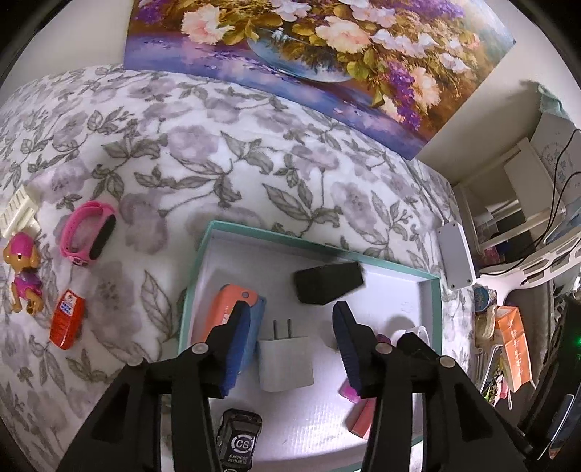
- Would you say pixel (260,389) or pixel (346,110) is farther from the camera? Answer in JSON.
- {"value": "pixel (346,110)"}
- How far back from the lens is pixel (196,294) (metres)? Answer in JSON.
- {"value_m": 0.170}
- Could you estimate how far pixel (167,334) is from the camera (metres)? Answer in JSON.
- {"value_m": 0.153}
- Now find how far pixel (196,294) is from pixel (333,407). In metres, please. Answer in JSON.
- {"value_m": 0.170}
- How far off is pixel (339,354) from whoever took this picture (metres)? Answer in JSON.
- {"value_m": 0.200}
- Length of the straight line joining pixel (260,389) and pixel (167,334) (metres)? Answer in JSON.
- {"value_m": 0.090}
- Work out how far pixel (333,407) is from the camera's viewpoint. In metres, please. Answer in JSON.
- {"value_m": 0.178}
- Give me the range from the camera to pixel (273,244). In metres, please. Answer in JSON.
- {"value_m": 0.198}
